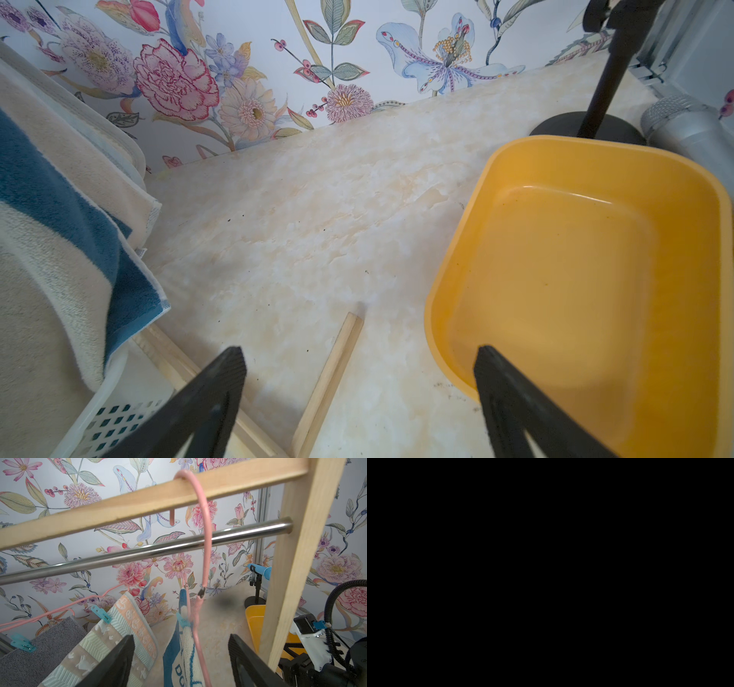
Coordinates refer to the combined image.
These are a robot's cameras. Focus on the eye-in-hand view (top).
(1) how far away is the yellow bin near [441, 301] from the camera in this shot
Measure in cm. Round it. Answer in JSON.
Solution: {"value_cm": 23}
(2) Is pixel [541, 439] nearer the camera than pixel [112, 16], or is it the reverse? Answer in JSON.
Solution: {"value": "pixel [541, 439]"}
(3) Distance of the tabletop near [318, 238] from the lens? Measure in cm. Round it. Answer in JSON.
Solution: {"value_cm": 37}
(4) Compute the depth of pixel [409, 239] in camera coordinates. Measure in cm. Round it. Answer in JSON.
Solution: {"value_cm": 32}
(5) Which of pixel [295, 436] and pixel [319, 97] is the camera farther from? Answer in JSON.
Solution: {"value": "pixel [319, 97]"}
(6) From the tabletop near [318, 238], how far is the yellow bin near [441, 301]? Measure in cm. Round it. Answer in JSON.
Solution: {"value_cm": 20}
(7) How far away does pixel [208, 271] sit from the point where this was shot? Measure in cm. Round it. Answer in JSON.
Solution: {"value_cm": 40}
